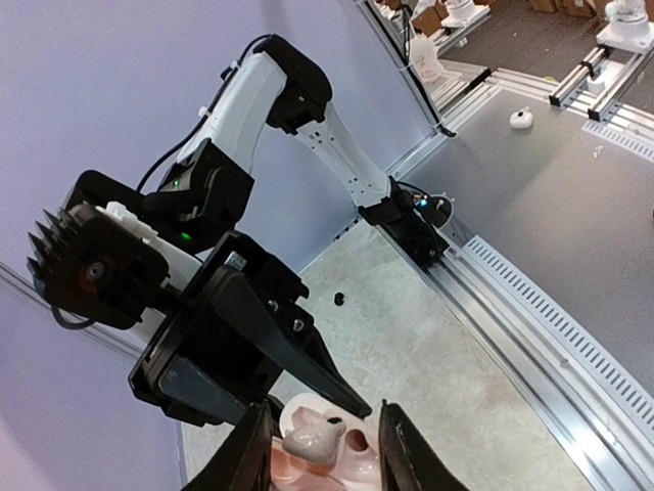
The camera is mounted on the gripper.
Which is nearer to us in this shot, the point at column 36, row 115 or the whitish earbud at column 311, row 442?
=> the whitish earbud at column 311, row 442
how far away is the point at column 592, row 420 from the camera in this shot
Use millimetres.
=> 309 millimetres
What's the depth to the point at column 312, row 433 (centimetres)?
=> 9.8 centimetres
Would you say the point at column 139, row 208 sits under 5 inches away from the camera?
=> nope
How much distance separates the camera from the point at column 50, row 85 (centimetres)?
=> 49.0 centimetres
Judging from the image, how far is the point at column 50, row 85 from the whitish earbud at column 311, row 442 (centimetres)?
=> 75.9 centimetres
